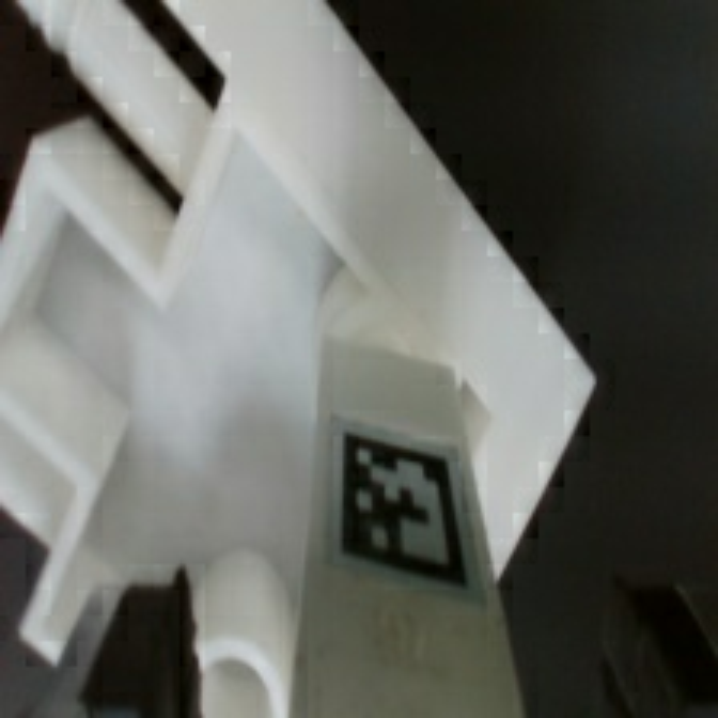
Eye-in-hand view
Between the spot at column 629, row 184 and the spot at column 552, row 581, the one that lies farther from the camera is the spot at column 552, row 581.
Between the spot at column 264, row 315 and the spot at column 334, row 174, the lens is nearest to the spot at column 334, row 174.
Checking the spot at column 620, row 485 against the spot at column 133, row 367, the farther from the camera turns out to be the spot at column 620, row 485.
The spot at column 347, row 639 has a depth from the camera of three inches.
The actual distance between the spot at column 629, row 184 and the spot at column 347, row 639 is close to five inches.
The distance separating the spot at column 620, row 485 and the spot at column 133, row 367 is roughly seven inches.
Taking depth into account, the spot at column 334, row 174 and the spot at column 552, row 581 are five inches apart.
